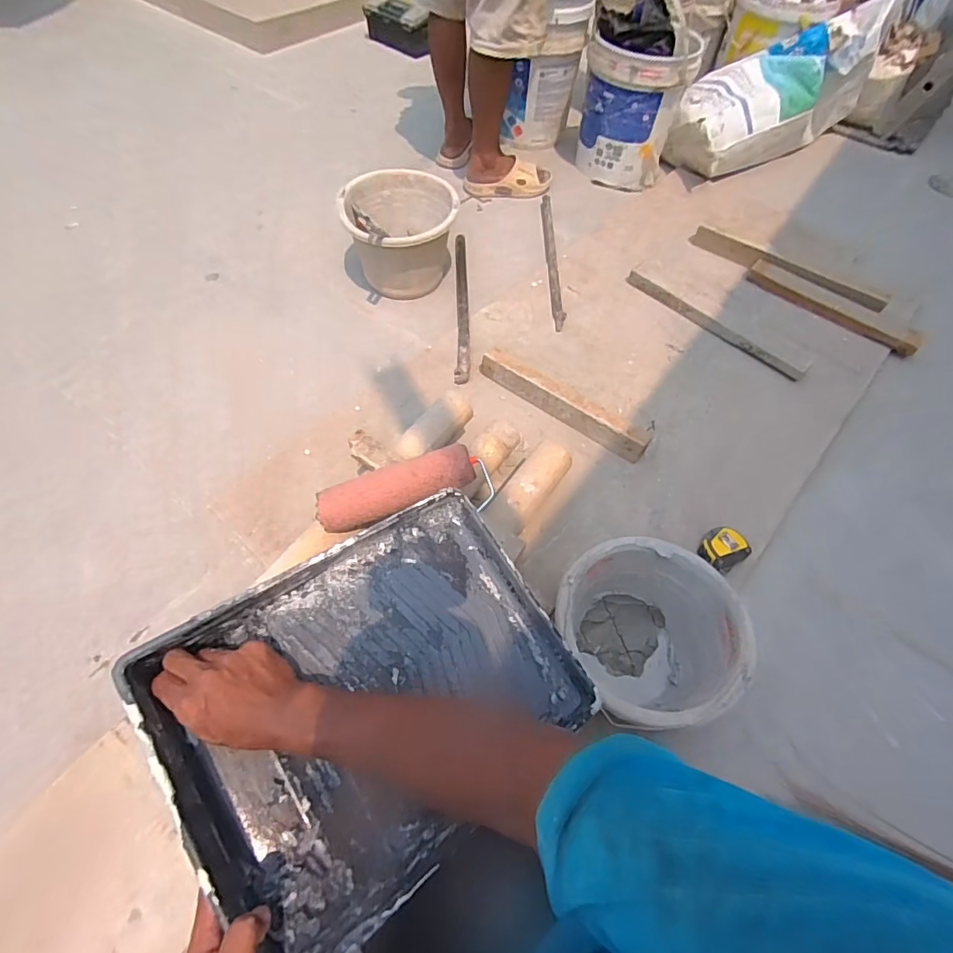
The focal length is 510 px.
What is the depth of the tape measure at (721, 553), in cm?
89.3
